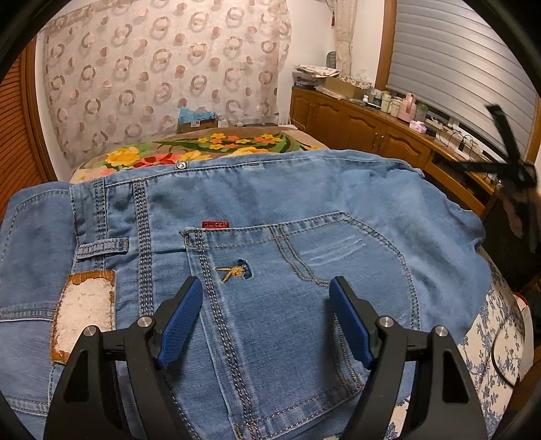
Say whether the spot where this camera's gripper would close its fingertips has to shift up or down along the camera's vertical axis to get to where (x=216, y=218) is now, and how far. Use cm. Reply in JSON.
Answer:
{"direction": "up", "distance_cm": 4.3}

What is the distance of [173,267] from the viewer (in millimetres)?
136

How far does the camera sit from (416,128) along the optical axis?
96.8 cm

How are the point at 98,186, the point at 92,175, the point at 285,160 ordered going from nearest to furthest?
the point at 98,186 → the point at 285,160 → the point at 92,175

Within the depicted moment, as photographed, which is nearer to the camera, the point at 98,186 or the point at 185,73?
the point at 98,186

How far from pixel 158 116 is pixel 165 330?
185.9cm

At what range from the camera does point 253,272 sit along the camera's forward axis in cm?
14.1

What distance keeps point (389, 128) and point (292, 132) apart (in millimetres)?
653

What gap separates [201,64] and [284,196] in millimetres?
1770

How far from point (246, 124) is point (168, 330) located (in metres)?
1.97

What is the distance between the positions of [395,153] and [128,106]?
2.00 m

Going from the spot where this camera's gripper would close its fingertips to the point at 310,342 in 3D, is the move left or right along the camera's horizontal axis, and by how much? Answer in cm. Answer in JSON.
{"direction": "right", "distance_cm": 2.7}

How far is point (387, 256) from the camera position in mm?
163

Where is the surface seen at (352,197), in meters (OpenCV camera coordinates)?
(0.101, -0.035, 0.227)

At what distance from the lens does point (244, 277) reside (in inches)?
5.41

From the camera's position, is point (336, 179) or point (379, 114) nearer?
point (336, 179)

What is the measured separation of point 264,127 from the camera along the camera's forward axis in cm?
127.6

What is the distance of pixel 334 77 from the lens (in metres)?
1.36

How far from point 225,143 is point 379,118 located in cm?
102.2

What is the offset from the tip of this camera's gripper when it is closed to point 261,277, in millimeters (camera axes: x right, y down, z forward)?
(-2, -1, 8)

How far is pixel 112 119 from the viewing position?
1198 mm

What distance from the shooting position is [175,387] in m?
0.08

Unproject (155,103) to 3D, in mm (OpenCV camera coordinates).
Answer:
(-895, -1009, 1321)

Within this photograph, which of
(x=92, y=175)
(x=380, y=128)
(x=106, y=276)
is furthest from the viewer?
(x=380, y=128)

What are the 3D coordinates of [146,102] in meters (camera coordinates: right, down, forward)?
(-0.957, -1.010, 1.278)

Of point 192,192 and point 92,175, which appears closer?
point 192,192

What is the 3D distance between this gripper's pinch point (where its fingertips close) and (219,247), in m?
0.05
